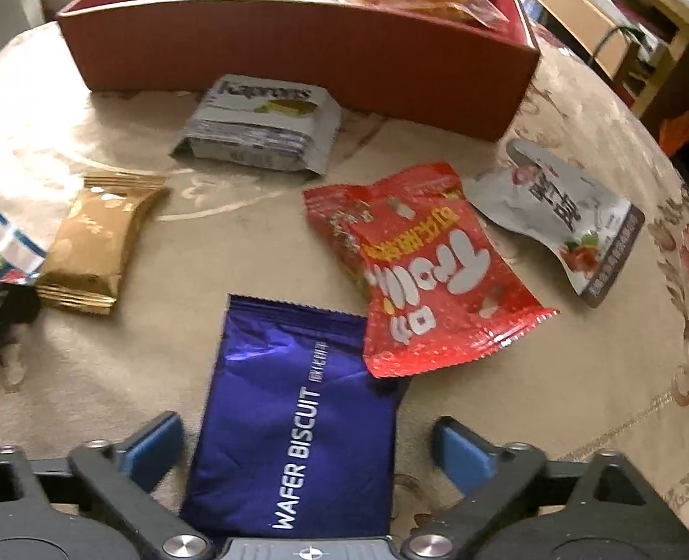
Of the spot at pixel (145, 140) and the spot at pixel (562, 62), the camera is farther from the spot at pixel (562, 62).
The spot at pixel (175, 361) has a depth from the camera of 5.9 in.
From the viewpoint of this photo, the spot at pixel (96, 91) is 9.0 in away.
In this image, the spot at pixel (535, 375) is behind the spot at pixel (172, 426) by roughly 1.9 in.
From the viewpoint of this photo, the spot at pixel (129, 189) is 7.0 in away.
